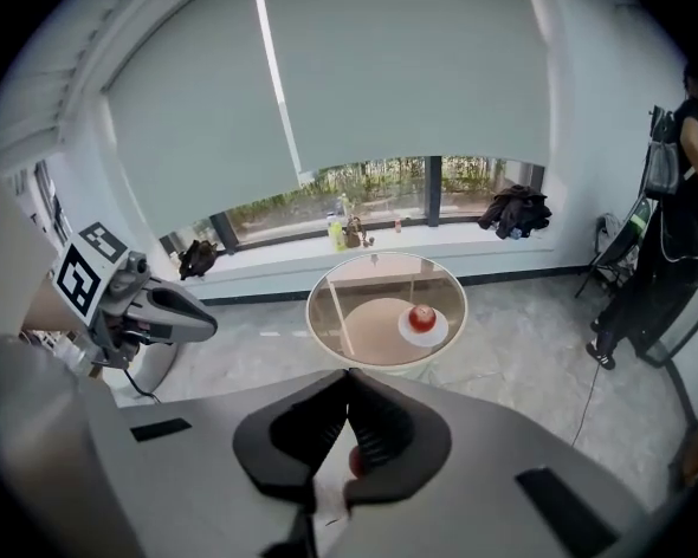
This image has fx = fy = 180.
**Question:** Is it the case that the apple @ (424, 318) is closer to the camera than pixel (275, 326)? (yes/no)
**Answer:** yes

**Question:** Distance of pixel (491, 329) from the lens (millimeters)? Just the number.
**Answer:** 981

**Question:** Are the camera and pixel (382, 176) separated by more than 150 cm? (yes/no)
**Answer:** no

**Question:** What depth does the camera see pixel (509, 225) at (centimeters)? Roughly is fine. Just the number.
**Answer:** 99

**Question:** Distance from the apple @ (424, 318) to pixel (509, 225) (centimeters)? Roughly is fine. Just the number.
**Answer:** 115

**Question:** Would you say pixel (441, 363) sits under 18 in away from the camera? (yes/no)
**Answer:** no

